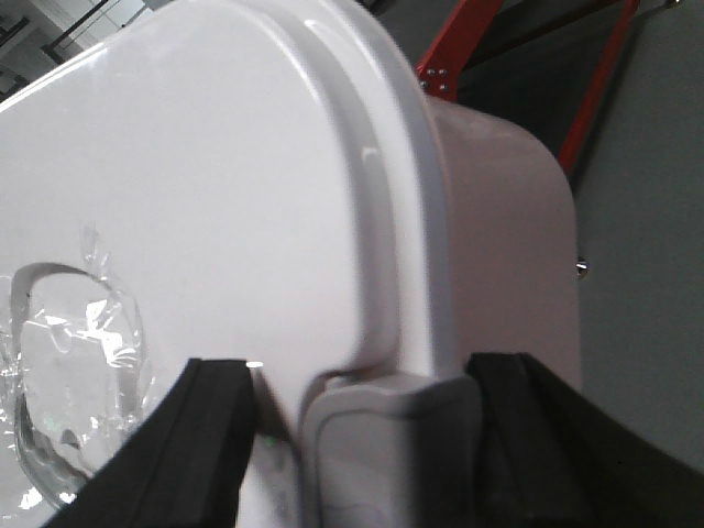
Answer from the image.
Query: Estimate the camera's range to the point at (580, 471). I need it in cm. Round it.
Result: 8 cm
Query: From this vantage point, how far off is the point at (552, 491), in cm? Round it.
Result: 7 cm
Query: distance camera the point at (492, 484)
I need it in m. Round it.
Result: 0.08 m
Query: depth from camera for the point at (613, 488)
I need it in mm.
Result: 69 mm
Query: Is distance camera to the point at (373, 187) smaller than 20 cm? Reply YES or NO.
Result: YES
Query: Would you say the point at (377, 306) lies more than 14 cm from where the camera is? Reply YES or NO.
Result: NO
